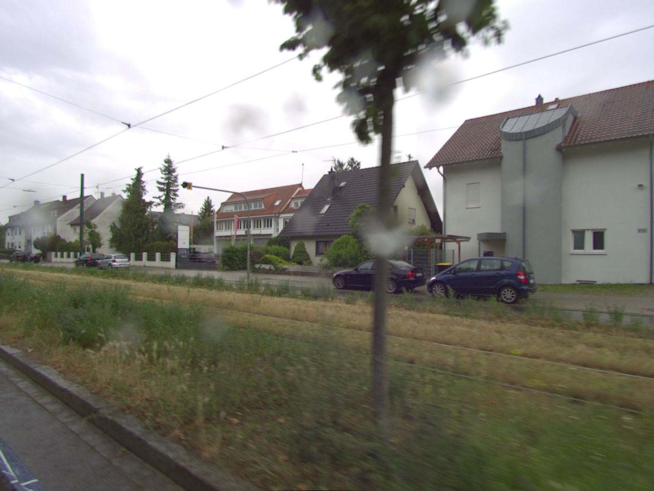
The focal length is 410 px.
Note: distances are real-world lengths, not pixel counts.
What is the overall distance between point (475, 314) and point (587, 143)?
15.2m

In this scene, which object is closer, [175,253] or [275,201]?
[175,253]

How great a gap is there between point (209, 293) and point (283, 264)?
13.5 meters

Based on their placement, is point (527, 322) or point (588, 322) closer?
point (588, 322)

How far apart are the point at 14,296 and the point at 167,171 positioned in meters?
35.0

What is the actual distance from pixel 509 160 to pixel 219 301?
17339mm

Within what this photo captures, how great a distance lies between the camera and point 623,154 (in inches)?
785

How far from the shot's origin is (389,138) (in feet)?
9.08

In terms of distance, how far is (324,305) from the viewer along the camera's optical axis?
12159mm

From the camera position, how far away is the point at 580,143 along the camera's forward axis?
2045 centimetres

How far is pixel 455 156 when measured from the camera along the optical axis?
25.4 m

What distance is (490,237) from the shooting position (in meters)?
21.9

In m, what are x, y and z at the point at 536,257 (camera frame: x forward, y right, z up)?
(20.93, 10.65, -0.58)

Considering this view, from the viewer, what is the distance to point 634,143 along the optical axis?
64.6 ft

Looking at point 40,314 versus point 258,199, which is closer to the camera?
point 40,314

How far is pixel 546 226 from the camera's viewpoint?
20834 millimetres

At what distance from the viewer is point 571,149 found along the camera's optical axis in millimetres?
21350

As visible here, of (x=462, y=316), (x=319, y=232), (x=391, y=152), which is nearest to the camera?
(x=391, y=152)

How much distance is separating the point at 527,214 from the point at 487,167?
4.22 m

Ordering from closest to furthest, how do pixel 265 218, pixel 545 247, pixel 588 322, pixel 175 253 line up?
pixel 588 322 < pixel 545 247 < pixel 175 253 < pixel 265 218

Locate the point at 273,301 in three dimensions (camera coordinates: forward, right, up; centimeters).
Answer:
(1315, -175, -175)

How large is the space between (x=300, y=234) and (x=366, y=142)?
30.5m

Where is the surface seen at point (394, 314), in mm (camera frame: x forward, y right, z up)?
(10399, 1699, -1708)
